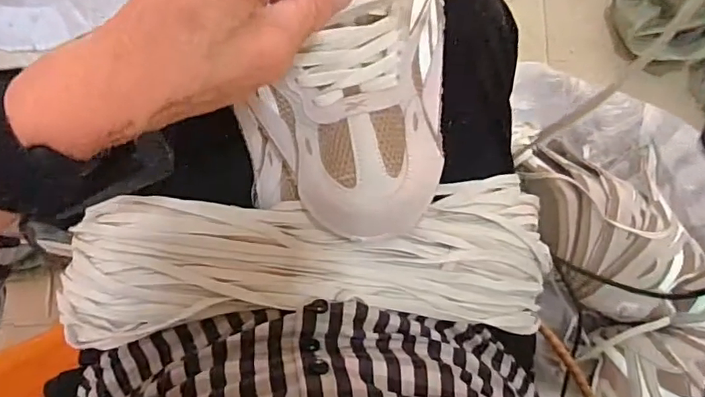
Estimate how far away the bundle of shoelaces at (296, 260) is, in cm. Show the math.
Edges: (65, 269), (549, 253)
True span ~ 36.6 cm
Span in the image = sqrt((549 - 65)**2 + (269 - 253)**2) = 484 px
Focal length ~ 520 px
Distance from the camera = focal length * true span / span in the image = 520 * 36.6 / 484 = 39.3 cm
